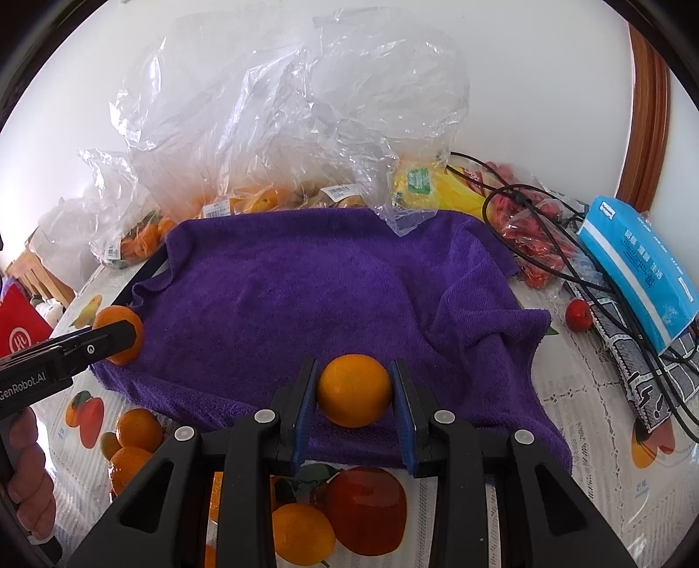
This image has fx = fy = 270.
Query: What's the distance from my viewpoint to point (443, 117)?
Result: I'd say 6.5 in.
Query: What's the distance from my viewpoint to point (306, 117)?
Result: I'd say 7.4 in.
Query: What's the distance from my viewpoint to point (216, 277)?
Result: I'd say 9.8 in.
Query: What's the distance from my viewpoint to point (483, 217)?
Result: I'd say 8.5 in.
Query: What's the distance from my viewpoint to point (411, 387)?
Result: I'd say 3.6 in.
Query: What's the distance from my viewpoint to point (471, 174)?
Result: I'd say 10.9 in.
